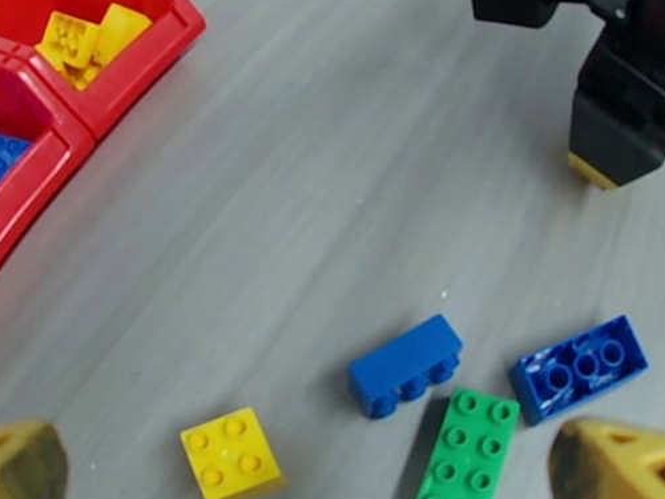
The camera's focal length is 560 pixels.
(1) Starting at the yellow brick @ (120, 25) in the picture, which direction, left or right, leads horizontally to the blue brick @ (415, 359)? Answer in JSON.
Solution: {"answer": "right"}
(2) To pass between the yellow lego @ (228, 450) and the blue brick @ (415, 359) without going around either, which side of the blue brick @ (415, 359) should the fingers skim past, left or right? Answer in JSON.
Solution: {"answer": "left"}
(3) Splitting the picture with one vertical line so the yellow brick @ (120, 25) and the green brick @ (456, 493) land on different sides, which side gets the green brick @ (456, 493): right or left? Answer in JSON.
Solution: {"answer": "right"}
(4) Sweeping a ruler's edge bottom-to-top across the picture, which object does it meet first, the green brick @ (456, 493) or the blue brick @ (415, 359)? Answer in JSON.
Solution: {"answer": "the green brick"}
(5) If the image is split into two equal columns numbered 0 and 1 from the right, which holds the green brick @ (456, 493), column 1 or column 0? Answer in JSON.
Solution: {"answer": "column 0"}
(6) Suppose the yellow brick @ (120, 25) and the green brick @ (456, 493) were shifted, keeping their distances from the camera, so it looked straight through both. Which would be in front, the yellow brick @ (120, 25) or the green brick @ (456, 493)? Answer in JSON.
Solution: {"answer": "the green brick"}
